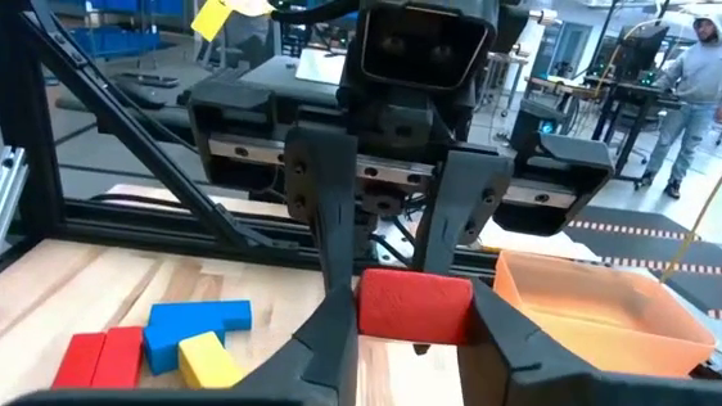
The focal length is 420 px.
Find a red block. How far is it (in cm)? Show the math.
Location: (77, 368)
Endpoints: (64, 356), (95, 366)
Span in the image = √((95 - 64)² + (366 - 356)²) = 33 px
Actual span ≈ 2.6 cm
Distance from the camera = focal length × actual span / span in the image = 420 × 2.6 / 33 = 33.1 cm
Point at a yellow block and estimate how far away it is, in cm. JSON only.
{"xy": [208, 368], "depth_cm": 31.2}
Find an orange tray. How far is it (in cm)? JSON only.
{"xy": [603, 308], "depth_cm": 51.2}
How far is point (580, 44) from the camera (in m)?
4.529
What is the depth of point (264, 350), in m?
0.380
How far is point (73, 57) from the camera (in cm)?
40.1
